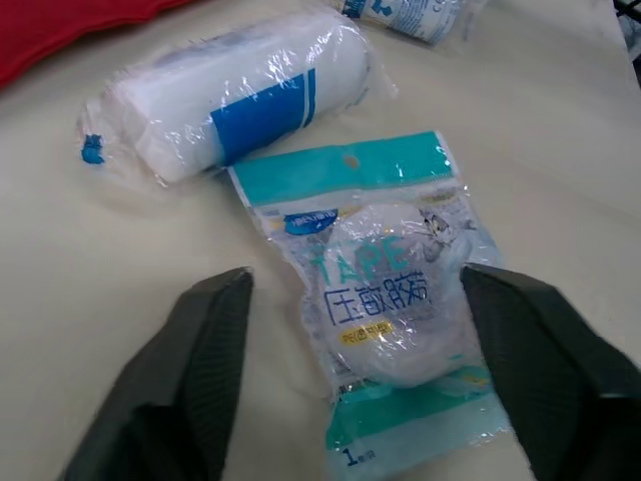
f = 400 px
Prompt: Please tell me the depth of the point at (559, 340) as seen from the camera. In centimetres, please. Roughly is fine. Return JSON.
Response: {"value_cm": 7}

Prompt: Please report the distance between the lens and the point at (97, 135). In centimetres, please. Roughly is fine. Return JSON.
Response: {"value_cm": 11}

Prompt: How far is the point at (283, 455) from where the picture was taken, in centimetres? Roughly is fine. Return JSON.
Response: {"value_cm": 8}

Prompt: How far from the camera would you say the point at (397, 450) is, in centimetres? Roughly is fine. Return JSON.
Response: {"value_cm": 9}

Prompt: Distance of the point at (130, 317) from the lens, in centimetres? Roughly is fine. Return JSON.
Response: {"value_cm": 9}

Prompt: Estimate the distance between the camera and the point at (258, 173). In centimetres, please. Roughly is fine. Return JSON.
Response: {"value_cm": 12}

